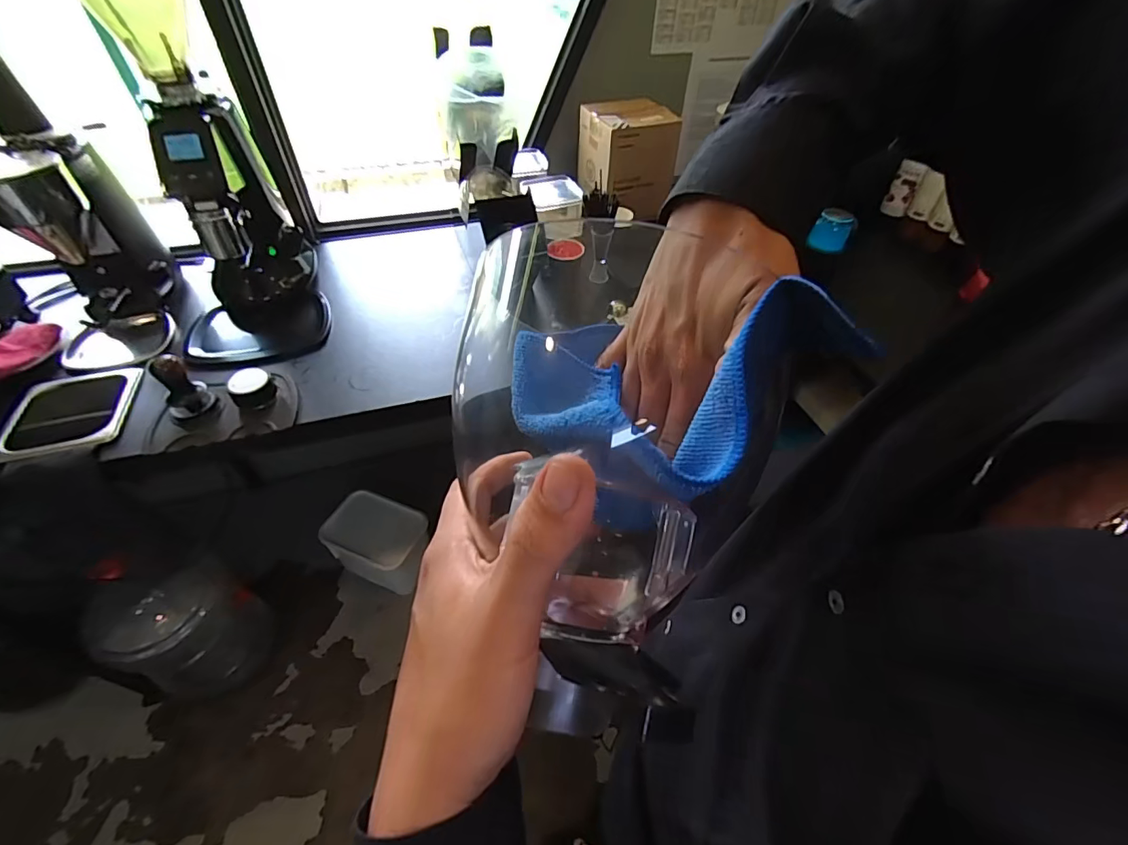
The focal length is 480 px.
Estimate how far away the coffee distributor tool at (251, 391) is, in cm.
76.1
